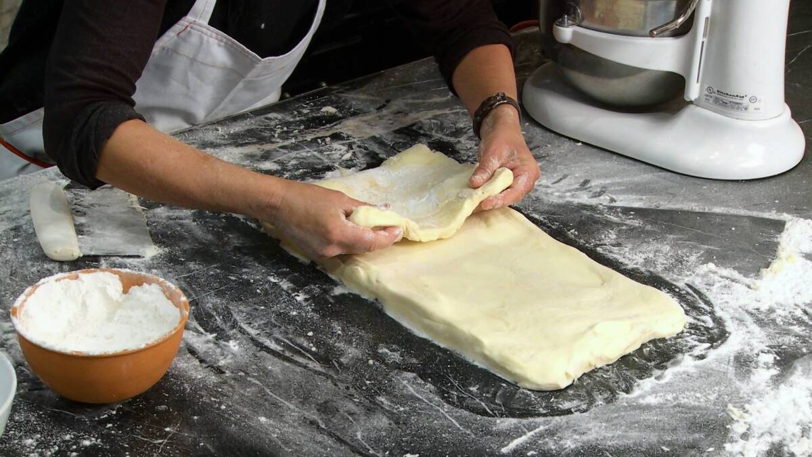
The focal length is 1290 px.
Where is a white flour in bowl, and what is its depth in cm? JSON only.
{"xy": [96, 314], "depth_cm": 120.5}
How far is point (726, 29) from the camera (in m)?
1.53
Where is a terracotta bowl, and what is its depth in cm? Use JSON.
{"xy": [105, 366], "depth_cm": 113.5}
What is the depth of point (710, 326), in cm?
129.4
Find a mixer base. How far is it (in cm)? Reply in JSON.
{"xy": [668, 131], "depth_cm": 159.8}
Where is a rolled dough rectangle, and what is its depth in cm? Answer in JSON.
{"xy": [492, 278], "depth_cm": 132.8}
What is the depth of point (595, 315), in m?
1.27
